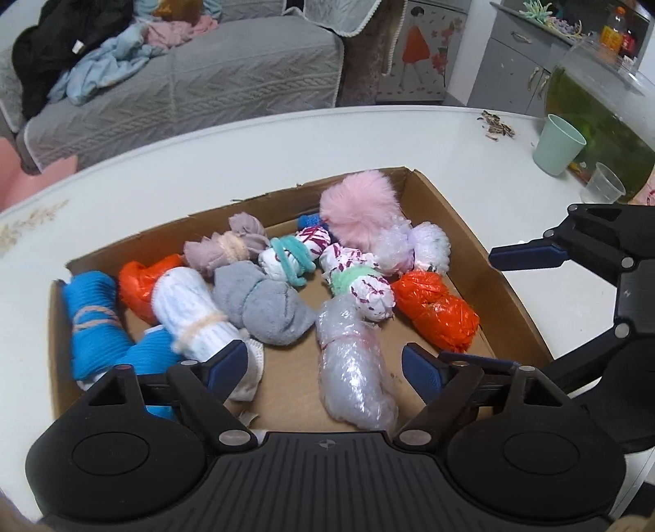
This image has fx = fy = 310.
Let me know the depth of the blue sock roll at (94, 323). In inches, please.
7 in
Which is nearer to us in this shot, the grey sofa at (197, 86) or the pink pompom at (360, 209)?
the pink pompom
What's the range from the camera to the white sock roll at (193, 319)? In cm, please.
19 cm
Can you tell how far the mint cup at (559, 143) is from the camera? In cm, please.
32 cm
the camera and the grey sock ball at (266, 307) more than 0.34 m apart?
no
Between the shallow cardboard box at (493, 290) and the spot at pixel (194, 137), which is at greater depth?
the spot at pixel (194, 137)
